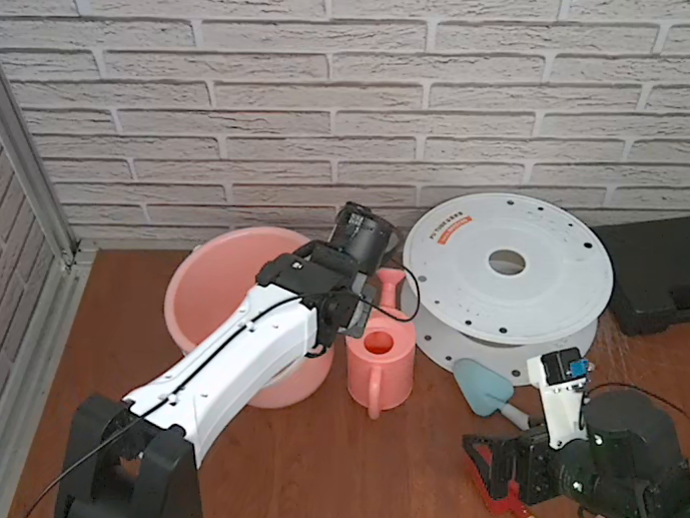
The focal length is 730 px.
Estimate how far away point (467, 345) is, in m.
1.082
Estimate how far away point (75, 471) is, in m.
0.519
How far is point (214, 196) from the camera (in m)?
1.180
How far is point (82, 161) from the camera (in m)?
1.138
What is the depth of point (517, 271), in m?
1.069
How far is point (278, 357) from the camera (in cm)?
61.0
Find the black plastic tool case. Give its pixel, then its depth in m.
(673, 270), 1.110 m
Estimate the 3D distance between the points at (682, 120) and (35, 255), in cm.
103.5
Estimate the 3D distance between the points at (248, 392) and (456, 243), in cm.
58.6
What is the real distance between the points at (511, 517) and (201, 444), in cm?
52.4
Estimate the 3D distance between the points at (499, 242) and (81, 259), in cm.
70.1
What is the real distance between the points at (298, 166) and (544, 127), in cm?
38.0
